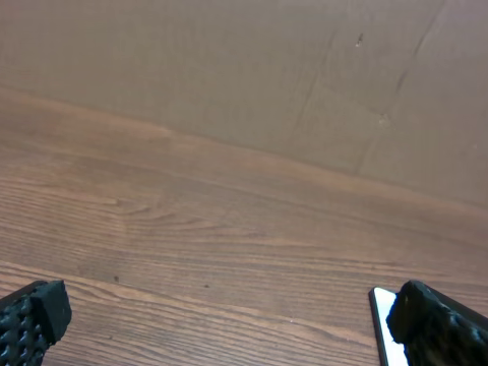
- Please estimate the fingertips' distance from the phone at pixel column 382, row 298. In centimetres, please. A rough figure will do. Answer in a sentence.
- Right now, the phone at pixel column 382, row 298 is 32 centimetres from the gripper tips.
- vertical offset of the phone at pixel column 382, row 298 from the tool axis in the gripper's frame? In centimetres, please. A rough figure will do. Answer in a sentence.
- In the end effector's frame, the vertical correction needed to align with the phone at pixel column 382, row 298 is 19 centimetres down.
